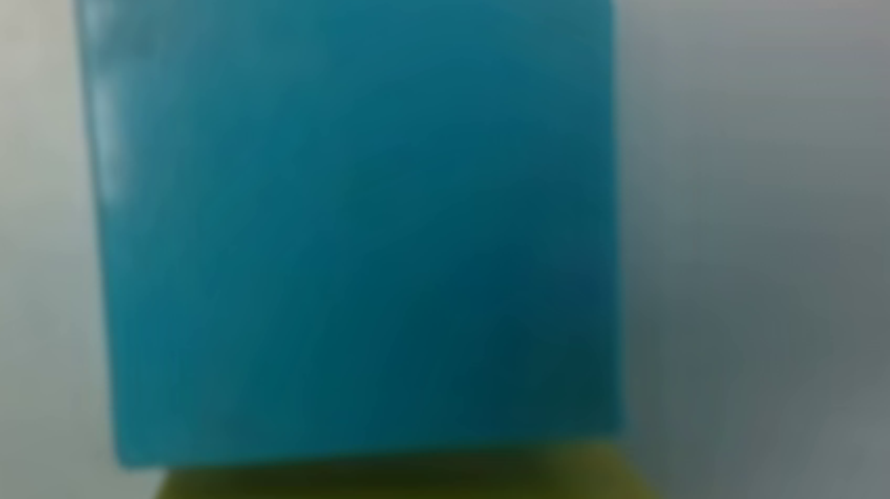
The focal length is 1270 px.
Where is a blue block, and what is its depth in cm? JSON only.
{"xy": [351, 141], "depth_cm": 9.3}
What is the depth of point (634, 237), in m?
0.140
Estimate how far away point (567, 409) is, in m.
0.097
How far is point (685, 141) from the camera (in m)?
0.140
